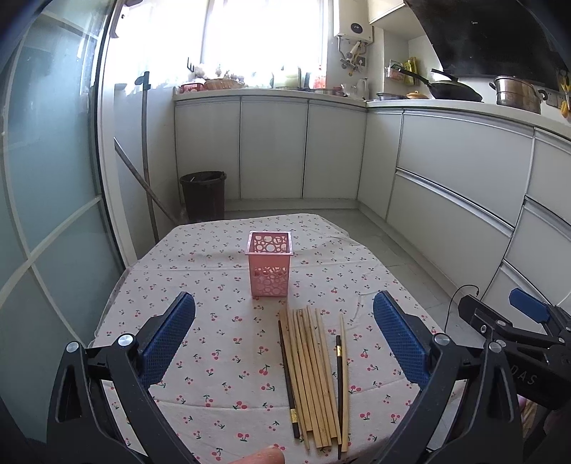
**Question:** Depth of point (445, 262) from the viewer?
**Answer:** About 73.7 cm

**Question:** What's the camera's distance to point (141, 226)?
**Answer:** About 75.9 cm

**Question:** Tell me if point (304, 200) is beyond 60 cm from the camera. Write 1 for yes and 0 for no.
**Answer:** 1

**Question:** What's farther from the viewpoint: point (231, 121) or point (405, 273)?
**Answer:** Point (231, 121)

